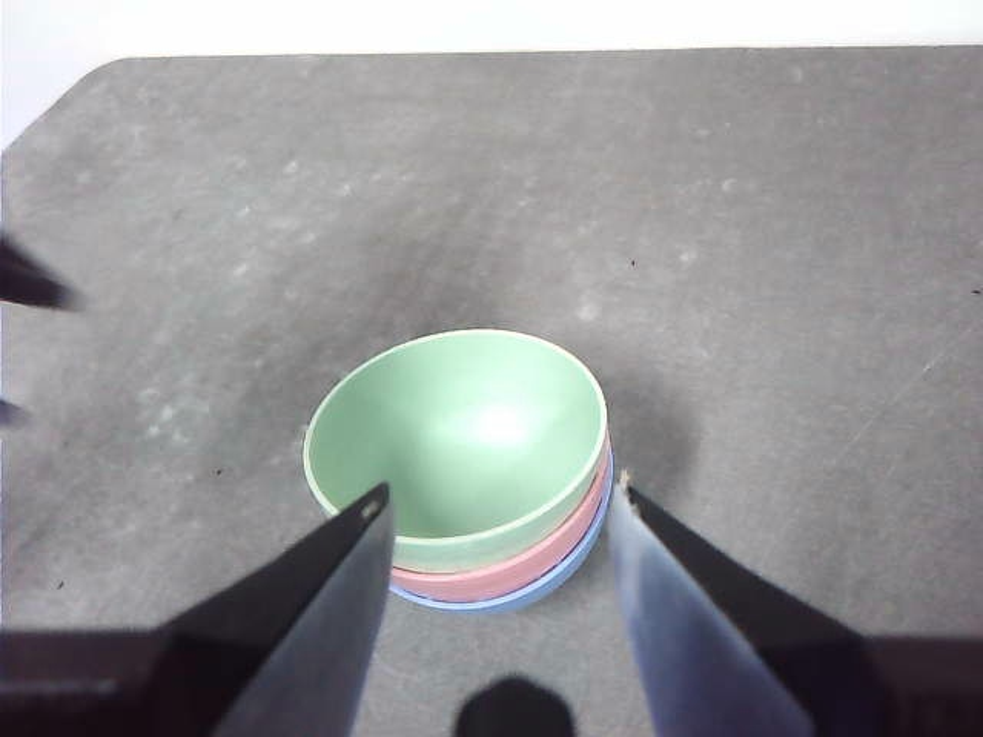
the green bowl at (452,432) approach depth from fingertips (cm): 26.5
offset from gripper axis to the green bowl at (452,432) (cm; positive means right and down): [-3.1, 11.9]
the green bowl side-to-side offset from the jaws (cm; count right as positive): -3.1
